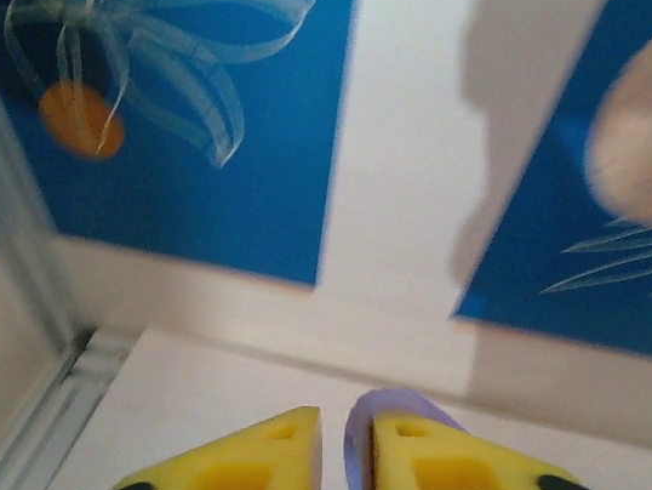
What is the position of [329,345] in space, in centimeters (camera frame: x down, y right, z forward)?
(10.2, 0.3, 48.5)

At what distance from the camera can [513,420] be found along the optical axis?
1.628ft

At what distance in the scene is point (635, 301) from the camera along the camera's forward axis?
36.8 cm

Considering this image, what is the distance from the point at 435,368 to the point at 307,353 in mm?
134

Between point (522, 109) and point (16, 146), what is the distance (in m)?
0.371

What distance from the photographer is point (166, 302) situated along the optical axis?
486mm

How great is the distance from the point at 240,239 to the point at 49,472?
28.3 cm

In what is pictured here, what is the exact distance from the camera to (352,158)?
32.8cm

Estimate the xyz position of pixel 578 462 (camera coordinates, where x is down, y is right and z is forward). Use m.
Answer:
(0.221, 0.256, 0.469)

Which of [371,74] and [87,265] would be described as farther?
[87,265]

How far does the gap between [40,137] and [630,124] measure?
0.407 m

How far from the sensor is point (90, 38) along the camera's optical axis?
11.90 inches

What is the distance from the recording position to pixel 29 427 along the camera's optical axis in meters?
0.470

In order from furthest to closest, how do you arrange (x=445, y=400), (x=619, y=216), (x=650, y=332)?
(x=445, y=400) → (x=650, y=332) → (x=619, y=216)

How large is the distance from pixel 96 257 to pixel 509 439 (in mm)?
450

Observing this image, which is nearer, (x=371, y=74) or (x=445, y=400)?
(x=371, y=74)

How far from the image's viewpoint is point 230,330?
0.500 meters

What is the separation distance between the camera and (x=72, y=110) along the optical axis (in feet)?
1.126

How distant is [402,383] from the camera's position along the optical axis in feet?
1.668

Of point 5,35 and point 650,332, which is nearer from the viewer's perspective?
point 5,35

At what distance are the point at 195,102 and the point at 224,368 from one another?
0.961ft

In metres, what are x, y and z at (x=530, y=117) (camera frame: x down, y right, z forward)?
(-0.077, 0.123, 0.283)

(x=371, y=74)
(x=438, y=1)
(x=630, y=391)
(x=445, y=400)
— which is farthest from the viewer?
(x=445, y=400)
